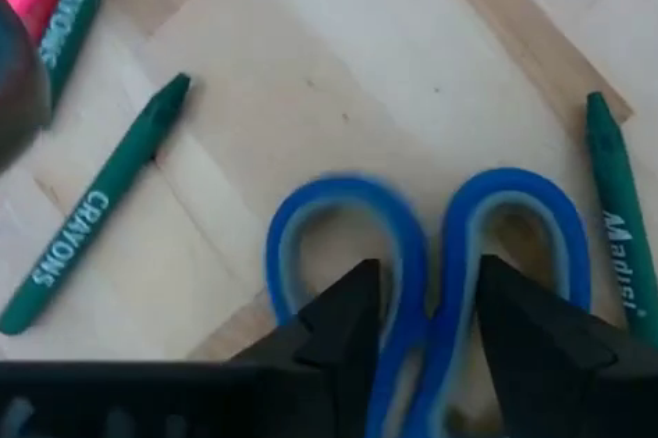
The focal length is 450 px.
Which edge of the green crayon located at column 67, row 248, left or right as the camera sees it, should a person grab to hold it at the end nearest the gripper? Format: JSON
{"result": "right"}
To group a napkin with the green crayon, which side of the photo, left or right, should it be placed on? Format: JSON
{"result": "left"}
